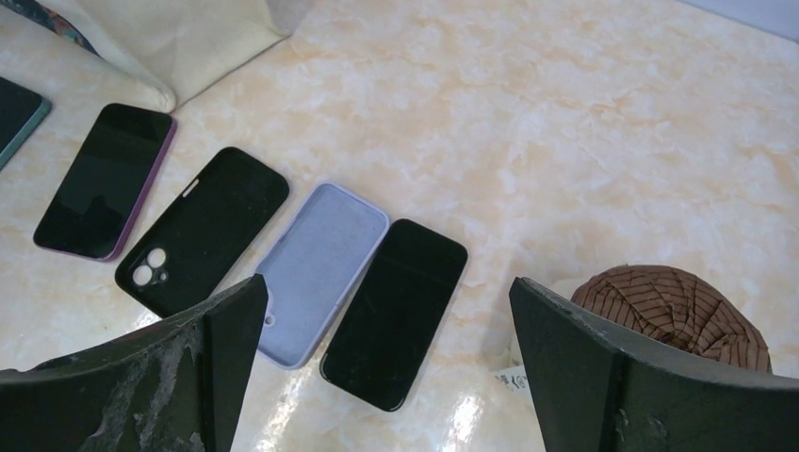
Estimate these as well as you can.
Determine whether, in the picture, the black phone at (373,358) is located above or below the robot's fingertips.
Below.
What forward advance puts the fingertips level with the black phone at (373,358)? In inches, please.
1.9 inches.
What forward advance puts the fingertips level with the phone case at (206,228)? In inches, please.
5.8 inches.
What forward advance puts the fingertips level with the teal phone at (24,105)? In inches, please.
9.9 inches.
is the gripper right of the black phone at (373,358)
Yes.
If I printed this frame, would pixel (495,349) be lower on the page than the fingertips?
Yes.
